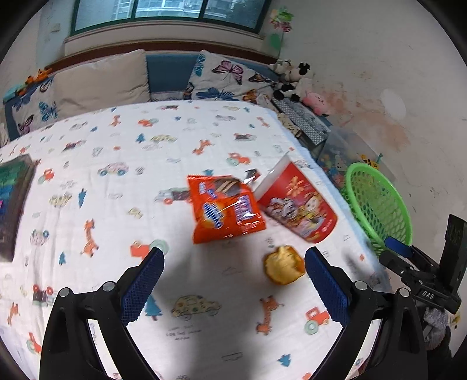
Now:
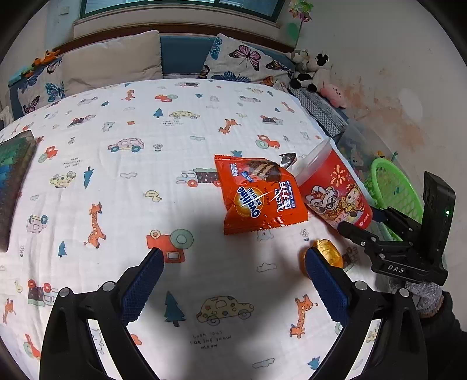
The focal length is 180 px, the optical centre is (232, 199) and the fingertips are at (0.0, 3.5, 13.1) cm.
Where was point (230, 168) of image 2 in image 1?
[198, 187]
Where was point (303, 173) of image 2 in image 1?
[262, 187]
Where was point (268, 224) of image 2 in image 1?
[230, 233]
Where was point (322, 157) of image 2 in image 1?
[279, 171]
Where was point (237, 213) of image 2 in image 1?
[202, 226]
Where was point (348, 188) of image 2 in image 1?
[306, 197]
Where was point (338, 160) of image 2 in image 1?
[296, 172]
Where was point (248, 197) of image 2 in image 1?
[212, 212]
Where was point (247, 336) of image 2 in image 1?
[215, 331]
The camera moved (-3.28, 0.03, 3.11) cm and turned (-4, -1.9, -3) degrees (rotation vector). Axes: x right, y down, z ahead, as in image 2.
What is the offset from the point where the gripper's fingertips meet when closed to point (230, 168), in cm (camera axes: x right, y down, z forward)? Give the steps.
Match in image 1: (198, 187)
Lens distortion: small
Corrected for the turn = (198, 187) rotated by (4, 1.9, 3) degrees = (205, 173)
Disparity in x = 205 − 230 = -25 px
Pixels from centre = 205 − 232 = -27 px
Depth = (focal length × move right − pixels from centre × move ahead) / disparity = (180 × (-3.28) − (-27) × 3.11) / (-25) = (-590.4 − (-83.97)) / (-25) = -506.43 / (-25) = 20.3 cm
Right of the camera = (x − centre x) × depth / focal length = (230 − 232) × 20.3 / 180 = -0.2 cm
Down from the camera = (y − centre y) × depth / focal length = (168 − 199) × 20.3 / 180 = -3.5 cm
From the fingertips = (right, down, depth) − fingertips = (-0.2, -3.5, 20.3) − (0.0, 3.5, 13.1) = (-0.2, -7.0, 7.2) cm
Between the fingers? no
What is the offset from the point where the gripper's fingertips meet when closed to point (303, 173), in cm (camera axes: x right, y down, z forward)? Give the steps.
Match in image 1: (262, 187)
Lens distortion: too large to triangulate
Depth by eye ≈ 17.9 cm
Right of the camera ≈ 7.5 cm
Down from the camera ≈ -2.7 cm
From the fingertips = (right, down, depth) − fingertips = (7.5, -2.7, 17.9) − (0.0, 3.5, 13.1) = (7.5, -6.2, 4.8) cm
Between the fingers? no
